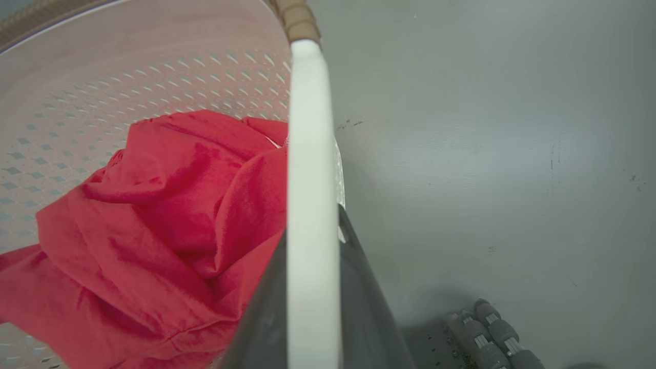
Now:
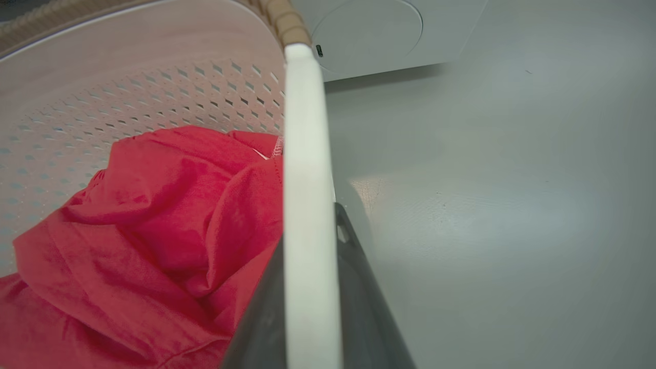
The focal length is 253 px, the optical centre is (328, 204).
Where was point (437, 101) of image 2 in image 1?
out of view
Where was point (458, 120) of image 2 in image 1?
out of view
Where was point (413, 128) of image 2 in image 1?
out of view
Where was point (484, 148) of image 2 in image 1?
out of view
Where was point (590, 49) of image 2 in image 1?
out of view
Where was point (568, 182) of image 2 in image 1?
out of view
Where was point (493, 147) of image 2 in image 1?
out of view
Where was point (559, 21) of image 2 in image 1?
out of view
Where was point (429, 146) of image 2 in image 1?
out of view
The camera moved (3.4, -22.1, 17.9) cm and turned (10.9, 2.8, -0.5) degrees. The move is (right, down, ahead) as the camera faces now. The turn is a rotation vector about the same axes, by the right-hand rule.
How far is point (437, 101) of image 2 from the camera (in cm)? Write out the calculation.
Same point in image 1: out of view, so can't triangulate
Depth by eye ≈ 21.4 cm
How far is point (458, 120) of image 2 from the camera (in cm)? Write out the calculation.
Same point in image 1: out of view, so can't triangulate
Depth by eye ≈ 20.7 cm
